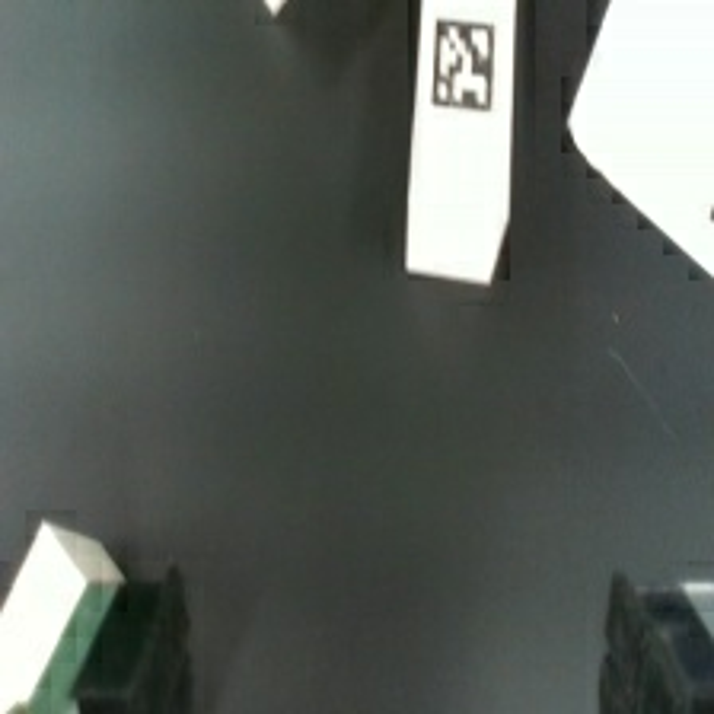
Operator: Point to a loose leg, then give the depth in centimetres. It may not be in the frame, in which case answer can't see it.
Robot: (463, 145), 16.1 centimeters
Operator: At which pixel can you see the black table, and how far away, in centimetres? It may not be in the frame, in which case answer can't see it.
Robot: (288, 415), 17.8 centimeters
